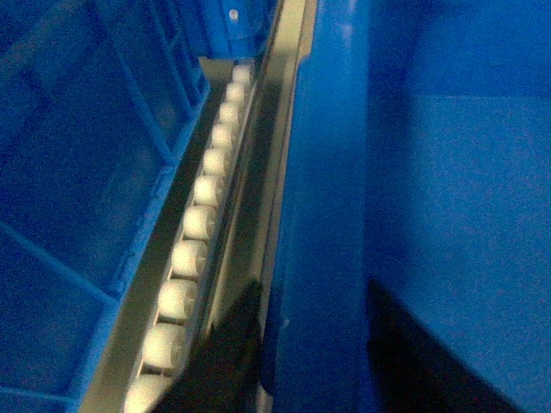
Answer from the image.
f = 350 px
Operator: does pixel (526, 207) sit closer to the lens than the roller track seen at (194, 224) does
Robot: yes
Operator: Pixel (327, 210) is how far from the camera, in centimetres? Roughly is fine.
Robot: roughly 8 cm
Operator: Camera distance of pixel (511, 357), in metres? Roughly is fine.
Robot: roughly 0.20 m
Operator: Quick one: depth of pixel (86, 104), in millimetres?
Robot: roughly 218 mm
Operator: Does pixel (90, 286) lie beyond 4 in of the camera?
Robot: yes
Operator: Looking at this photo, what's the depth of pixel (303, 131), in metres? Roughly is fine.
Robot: roughly 0.09 m
